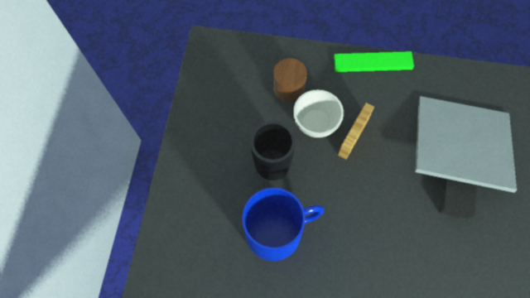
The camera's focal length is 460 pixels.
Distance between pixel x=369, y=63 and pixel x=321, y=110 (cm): 13.5
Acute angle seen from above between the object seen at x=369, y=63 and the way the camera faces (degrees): 90
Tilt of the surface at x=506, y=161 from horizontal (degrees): 13
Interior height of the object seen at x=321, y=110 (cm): 4.2
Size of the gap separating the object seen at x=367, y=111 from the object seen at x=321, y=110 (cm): 2.0
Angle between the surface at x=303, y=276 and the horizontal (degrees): 0
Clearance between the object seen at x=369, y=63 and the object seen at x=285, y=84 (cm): 6.6
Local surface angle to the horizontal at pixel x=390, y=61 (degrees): 0
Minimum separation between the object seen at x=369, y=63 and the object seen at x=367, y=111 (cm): 9.5
